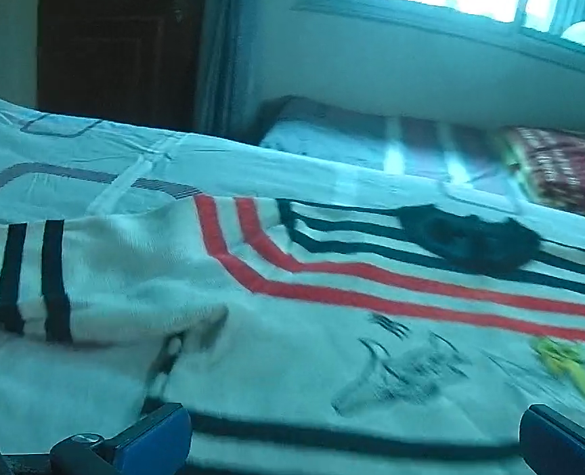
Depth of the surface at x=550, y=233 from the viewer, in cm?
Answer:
Close to 53 cm.
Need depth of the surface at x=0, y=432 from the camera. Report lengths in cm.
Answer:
It's roughly 25 cm from the lens.
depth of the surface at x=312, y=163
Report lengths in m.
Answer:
It's roughly 0.61 m from the lens.
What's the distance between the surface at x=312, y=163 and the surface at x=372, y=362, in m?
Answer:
approx 0.34 m
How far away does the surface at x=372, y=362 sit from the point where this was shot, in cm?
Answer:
Close to 32 cm.
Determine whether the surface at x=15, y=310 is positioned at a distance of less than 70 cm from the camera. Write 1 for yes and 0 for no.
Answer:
1
